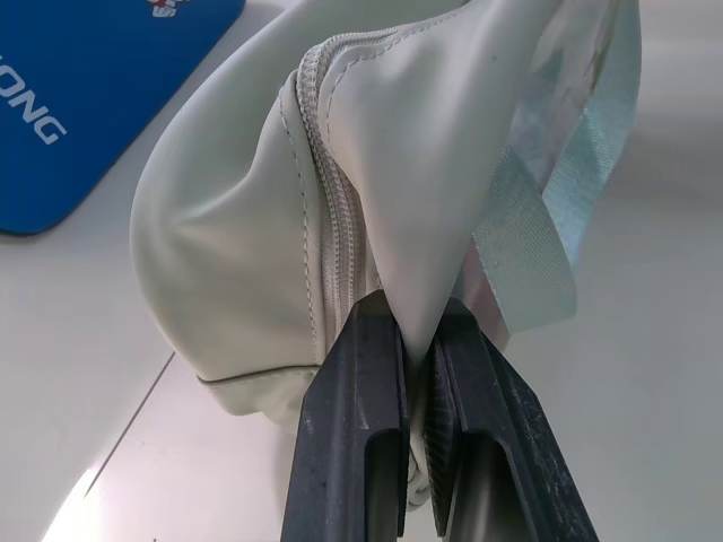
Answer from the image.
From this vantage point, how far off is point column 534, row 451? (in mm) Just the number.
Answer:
60
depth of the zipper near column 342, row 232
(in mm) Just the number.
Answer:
97
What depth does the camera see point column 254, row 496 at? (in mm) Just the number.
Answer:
191
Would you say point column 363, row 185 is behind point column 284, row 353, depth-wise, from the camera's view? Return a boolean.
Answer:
False
